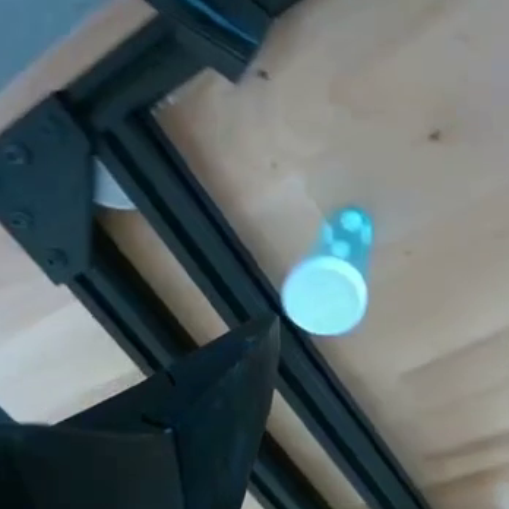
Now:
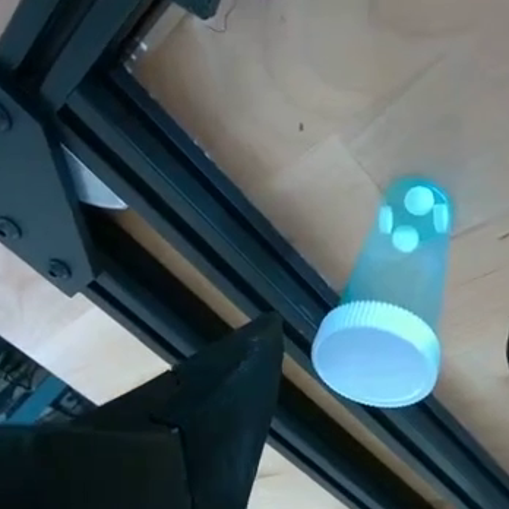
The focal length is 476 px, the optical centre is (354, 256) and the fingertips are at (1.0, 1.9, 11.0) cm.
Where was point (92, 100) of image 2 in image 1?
[131, 128]
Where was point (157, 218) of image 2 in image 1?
[158, 220]
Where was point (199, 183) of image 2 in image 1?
[194, 200]
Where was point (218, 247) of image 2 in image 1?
[203, 249]
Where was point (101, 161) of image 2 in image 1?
[125, 172]
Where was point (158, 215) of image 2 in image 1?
[160, 217]
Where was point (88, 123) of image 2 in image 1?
[124, 143]
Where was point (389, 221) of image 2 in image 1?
[330, 235]
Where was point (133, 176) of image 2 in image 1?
[148, 185]
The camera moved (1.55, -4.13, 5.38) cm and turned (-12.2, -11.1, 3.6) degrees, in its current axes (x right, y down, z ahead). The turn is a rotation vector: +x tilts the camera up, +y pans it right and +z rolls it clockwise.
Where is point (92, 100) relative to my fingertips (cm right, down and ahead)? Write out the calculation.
In image 1: (131, 128)
Lens distortion: small
With the camera's turn undone = (131, 128) rotated by (12.2, 11.1, -3.6) degrees = (212, 37)
Disparity in x = 212 − 92 = 120 px
Pixels from centre = 212 − 354 = -142 px
Depth = (focal length × move right − pixels from centre × move ahead) ÷ disparity = (476 × 1.55 − (-142) × 5.38) ÷ 120 = (737.8 − (-763.96)) ÷ 120 = 1501.76 ÷ 120 = 12.5 cm
Right of the camera ≈ -7.0 cm
Down from the camera ≈ -4.2 cm
From the fingertips = (right, down, depth) − fingertips = (-7.0, -4.2, 12.5) − (1.0, 1.9, 11.0) = (-8.0, -6.1, 1.5) cm
Between the fingers? no
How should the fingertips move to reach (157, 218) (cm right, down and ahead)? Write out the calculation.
In image 1: (158, 220)
Lens distortion: small
With the camera's turn undone = (158, 220) rotated by (12.2, 11.1, -3.6) degrees = (249, 129)
Disparity in x = 249 − 157 = 92 px
Pixels from centre = 249 − 354 = -105 px
Depth = (focal length × move right − pixels from centre × move ahead) ÷ disparity = (476 × 1.55 − (-105) × 5.38) ÷ 92 = (737.8 − (-564.9)) ÷ 92 = 1302.7 ÷ 92 = 14.2 cm
Right of the camera = (x − centre x) × depth ÷ focal length = (157 − 354) × 14.2 ÷ 476 = -5.9 cm
Down from the camera = (y − centre y) × depth ÷ focal length = (218 − 256) × 14.2 ÷ 476 = -1.1 cm
From the fingertips = (right, down, depth) − fingertips = (-5.9, -1.1, 14.2) − (1.0, 1.9, 11.0) = (-6.9, -3.0, 3.2) cm
Between the fingers? no
